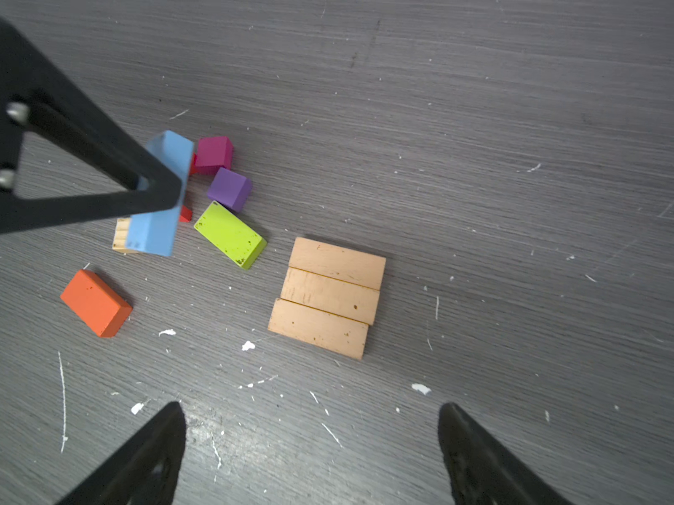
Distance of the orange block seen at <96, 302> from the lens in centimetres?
Roughly 23.1 cm.

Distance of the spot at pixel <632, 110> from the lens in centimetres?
Roughly 25.4 cm.

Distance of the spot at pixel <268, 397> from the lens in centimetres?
Roughly 21.7 cm.

